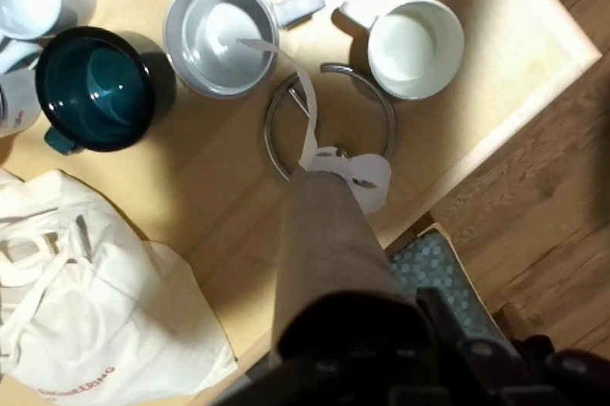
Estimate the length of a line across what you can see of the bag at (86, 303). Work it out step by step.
Physical size ≈ 20.9 cm
Endpoints: (64, 405), (109, 204)
Apparent size = √((109 - 64)² + (405 - 204)²) = 206 px
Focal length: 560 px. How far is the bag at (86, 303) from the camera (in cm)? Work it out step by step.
Distance = focal length · physical size / apparent size = 560 · 20.9 / 206 = 56.8 cm
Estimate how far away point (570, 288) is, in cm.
144.8
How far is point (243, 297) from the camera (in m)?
0.640
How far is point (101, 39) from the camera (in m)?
0.464
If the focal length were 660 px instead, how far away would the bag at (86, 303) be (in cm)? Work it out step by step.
Distance = focal length · physical size / apparent size = 660 · 20.9 / 206 = 67.0 cm
